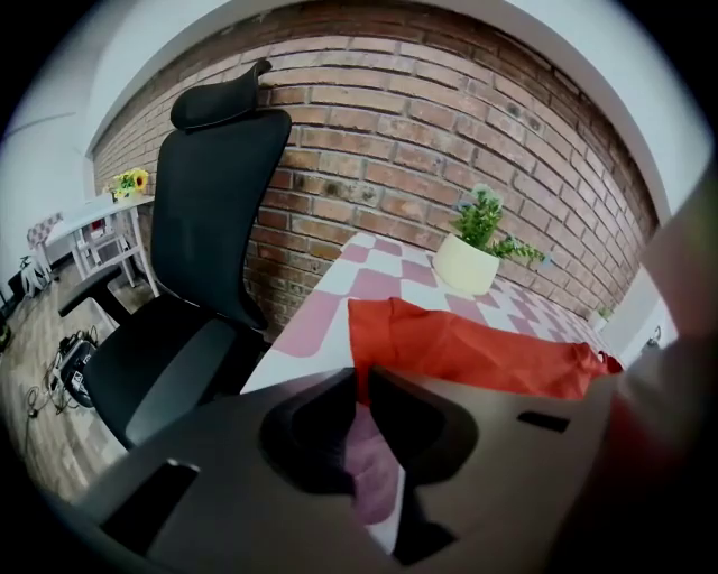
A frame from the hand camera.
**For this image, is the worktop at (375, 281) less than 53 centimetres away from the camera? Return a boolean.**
True

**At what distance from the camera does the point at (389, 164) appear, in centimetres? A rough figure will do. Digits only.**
35

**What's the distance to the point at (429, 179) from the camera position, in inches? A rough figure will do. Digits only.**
14

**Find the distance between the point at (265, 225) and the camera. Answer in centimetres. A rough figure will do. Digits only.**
48

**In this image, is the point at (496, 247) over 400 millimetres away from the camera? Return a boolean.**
False

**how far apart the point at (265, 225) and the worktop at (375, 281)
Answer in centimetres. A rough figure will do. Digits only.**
44

